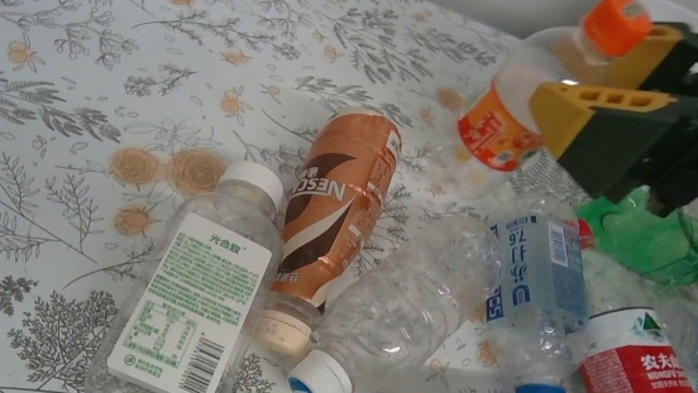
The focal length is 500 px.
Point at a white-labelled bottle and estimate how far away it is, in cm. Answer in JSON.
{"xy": [165, 365], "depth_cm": 23.7}
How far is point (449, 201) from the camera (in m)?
0.410
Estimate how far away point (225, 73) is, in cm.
37.7
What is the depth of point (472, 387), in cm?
34.6
